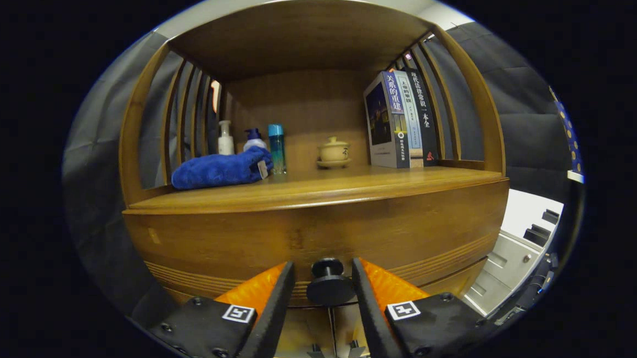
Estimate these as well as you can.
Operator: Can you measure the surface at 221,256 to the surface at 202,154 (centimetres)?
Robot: 36.2 centimetres
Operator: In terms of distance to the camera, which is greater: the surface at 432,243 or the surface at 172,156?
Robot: the surface at 172,156
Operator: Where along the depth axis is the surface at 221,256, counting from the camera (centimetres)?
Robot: 14.1 centimetres
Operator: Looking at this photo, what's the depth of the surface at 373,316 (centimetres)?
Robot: 5.9 centimetres
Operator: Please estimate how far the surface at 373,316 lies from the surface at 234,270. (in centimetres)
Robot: 14.1 centimetres
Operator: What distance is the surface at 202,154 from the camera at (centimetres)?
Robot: 39.2 centimetres
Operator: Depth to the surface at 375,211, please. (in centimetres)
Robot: 14.5 centimetres
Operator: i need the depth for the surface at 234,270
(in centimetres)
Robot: 14.1 centimetres
